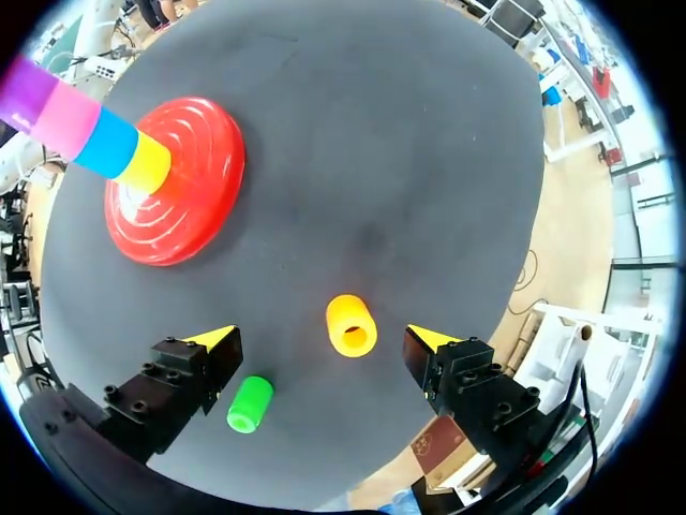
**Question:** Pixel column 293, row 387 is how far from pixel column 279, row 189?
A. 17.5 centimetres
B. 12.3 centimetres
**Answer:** A

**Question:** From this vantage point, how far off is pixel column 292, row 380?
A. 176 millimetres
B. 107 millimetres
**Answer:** A

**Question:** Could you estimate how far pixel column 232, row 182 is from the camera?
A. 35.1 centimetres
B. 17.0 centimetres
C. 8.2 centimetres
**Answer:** B

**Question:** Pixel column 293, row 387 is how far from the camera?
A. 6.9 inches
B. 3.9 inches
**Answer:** A

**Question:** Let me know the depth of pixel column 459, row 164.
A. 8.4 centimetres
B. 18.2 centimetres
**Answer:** B

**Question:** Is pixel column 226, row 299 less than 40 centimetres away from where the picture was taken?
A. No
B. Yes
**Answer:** B

